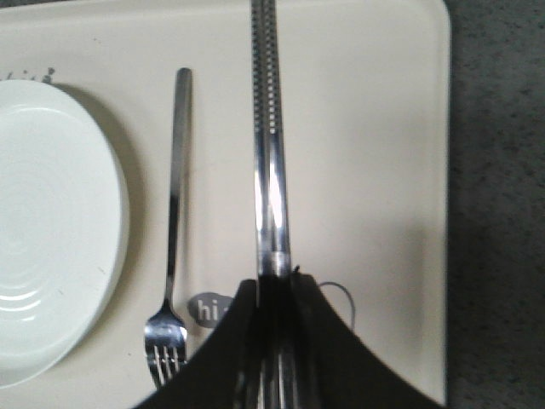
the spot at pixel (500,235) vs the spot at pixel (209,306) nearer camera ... the spot at pixel (500,235)
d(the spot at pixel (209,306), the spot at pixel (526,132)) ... 180 mm
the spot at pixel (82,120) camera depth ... 263 mm
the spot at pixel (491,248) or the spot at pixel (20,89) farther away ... the spot at pixel (20,89)
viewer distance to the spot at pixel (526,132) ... 197 mm
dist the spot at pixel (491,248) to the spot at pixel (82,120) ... 240 mm
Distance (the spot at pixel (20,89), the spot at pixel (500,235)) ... 289 mm
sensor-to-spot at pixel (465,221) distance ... 198 mm
